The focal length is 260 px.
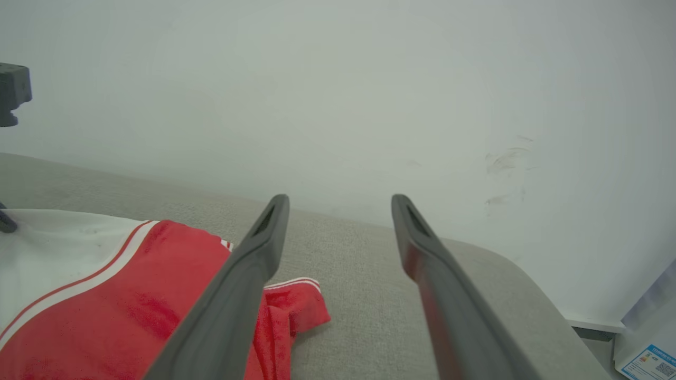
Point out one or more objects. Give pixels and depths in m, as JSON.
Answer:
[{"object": "striped cuff", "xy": [292, 285], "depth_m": 0.247}]

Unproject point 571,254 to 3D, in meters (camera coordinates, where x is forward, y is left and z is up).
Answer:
(0.615, -0.585, -0.168)

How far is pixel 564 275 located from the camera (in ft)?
2.10

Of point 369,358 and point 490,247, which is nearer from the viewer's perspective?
point 369,358

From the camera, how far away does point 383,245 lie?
1.237ft

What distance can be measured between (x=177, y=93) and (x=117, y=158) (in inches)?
10.12

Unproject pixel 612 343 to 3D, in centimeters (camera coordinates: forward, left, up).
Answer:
(69.2, -81.1, -46.0)

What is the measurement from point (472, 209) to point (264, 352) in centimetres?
55.0

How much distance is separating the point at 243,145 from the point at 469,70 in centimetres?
48.7

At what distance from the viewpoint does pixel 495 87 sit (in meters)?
0.48

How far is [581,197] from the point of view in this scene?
1.816 ft

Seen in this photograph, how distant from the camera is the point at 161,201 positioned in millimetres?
366

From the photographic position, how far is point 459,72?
0.48 m

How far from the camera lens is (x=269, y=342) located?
0.20 metres

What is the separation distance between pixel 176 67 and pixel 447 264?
0.64m

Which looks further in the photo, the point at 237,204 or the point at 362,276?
the point at 237,204

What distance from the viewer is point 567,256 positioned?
61.7 cm

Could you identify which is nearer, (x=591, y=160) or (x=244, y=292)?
(x=244, y=292)
